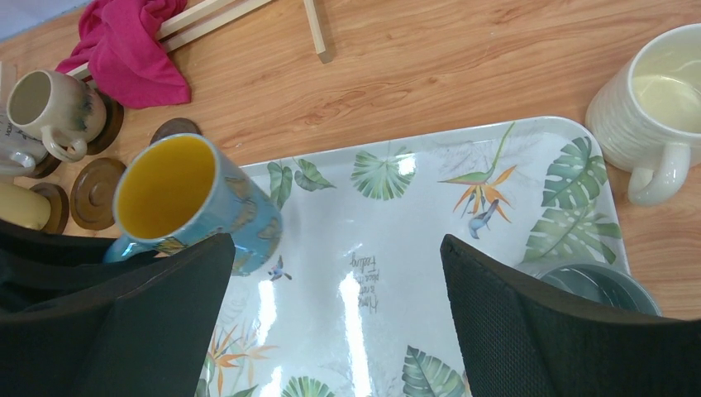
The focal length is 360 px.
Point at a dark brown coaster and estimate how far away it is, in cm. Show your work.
Pixel: (93, 189)
Opposite edges: (88, 228), (102, 158)
Size in the image = sqrt((102 - 88)**2 + (228 - 158)**2) = 71 px
Physical size ~ 10.7 cm
Distance from the camera = focal length * physical size / size in the image = 360 * 10.7 / 71 = 54.3 cm
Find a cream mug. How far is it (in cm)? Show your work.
Pixel: (643, 112)
Opposite edges: (643, 47), (643, 204)
Size in the image = 204 - 47 = 157 px
Physical size ~ 12.2 cm
Distance from the camera = focal length * physical size / size in the image = 360 * 12.2 / 157 = 28.0 cm
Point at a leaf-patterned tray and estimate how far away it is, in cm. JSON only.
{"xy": [334, 328], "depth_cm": 37.4}
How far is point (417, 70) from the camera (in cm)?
41.5
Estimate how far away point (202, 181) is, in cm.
30.3
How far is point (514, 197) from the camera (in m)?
0.348
